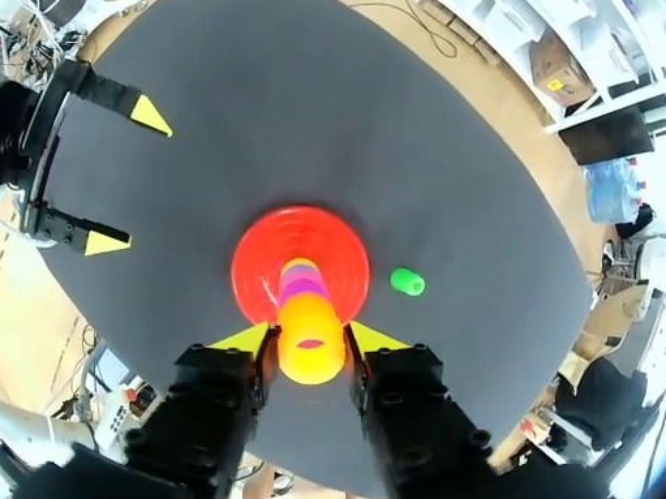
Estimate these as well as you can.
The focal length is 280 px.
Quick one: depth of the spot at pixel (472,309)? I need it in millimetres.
In camera coordinates, the spot at pixel (472,309) has a depth of 389 millimetres.
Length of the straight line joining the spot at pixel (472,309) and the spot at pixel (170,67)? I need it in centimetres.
Measured in 3D, the distance from the spot at pixel (472,309) to the spot at pixel (170,67) is 59.9 centimetres.
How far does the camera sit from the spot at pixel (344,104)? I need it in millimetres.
Looking through the camera, the spot at pixel (344,104) is about 334 millimetres away.
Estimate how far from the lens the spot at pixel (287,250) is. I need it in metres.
Seen from the camera, the spot at pixel (287,250) lies at a depth of 0.318 metres.
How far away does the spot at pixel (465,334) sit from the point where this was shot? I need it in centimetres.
The z-distance from the camera to the spot at pixel (465,334) is 39.2 centimetres.
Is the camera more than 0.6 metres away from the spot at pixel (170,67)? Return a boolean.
false
